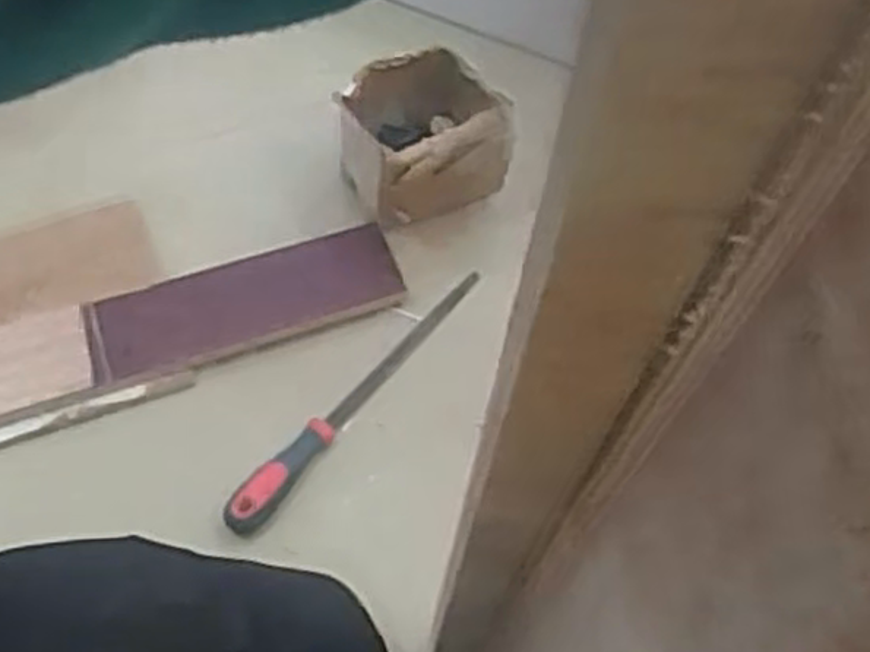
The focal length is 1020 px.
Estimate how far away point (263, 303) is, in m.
0.872
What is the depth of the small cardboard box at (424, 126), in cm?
94.4
